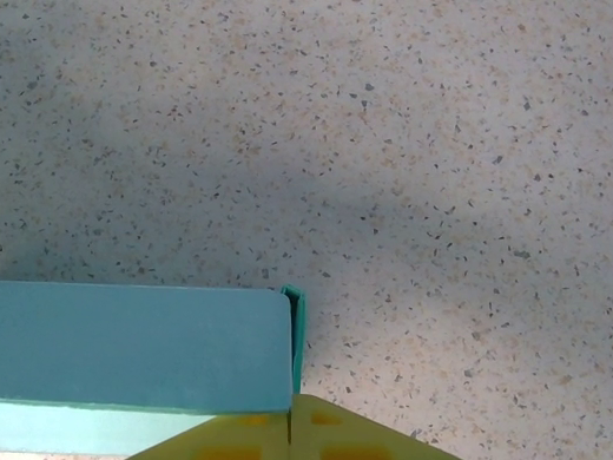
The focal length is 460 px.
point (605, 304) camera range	217 millimetres
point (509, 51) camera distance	240 millimetres
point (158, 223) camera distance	219 millimetres
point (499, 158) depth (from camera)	229 millimetres
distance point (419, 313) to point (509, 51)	140 millimetres
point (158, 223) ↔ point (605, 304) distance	212 millimetres
